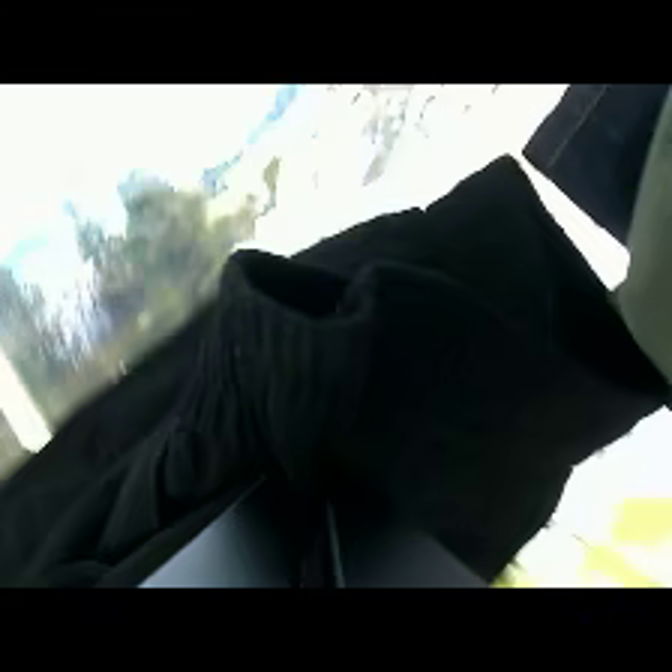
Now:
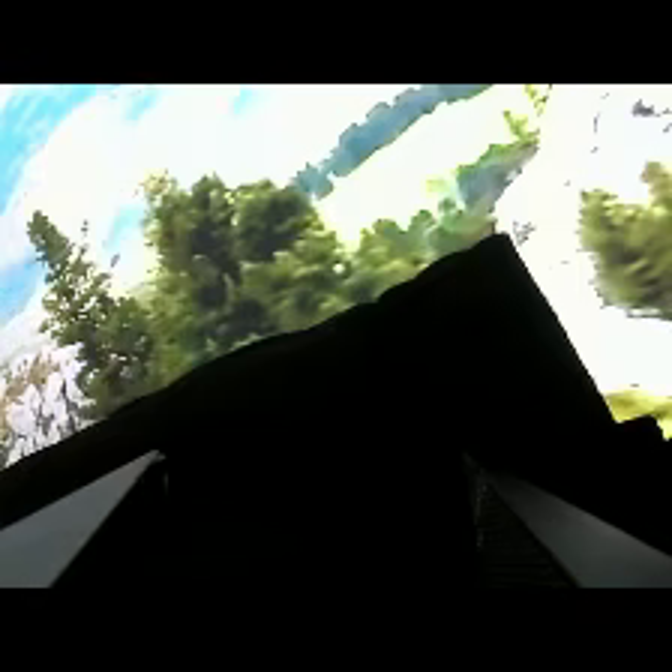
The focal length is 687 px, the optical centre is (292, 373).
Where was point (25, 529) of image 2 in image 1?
on the gripper
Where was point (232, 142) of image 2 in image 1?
[209, 106]
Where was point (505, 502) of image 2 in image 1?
on the gripper
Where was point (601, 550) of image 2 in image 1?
on the gripper
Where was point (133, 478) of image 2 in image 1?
on the gripper
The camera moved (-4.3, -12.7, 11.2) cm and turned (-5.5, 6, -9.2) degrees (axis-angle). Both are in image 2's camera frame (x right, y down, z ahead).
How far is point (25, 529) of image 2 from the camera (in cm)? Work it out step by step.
Same point in image 1: it moves with the camera, so can't triangulate
Estimated depth ≈ 12.1 cm
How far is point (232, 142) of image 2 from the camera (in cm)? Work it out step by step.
Same point in image 1: (209, 106)
Lens distortion: small
Corrected for the turn = (209, 106) rotated by (5.5, -6, 9.2) degrees = (182, 6)
Shift in y = 6 - 142 = -136 px
Pixels from centre = 6 - 373 = -367 px
Depth = (focal length · move down - pixels from centre · move ahead) / shift = (687 · (-12.7) - (-367) · 11.2) / (-136) = (-8724.9 - (-4110.4)) / (-136) = -4614.5 / (-136) = 33.9 cm
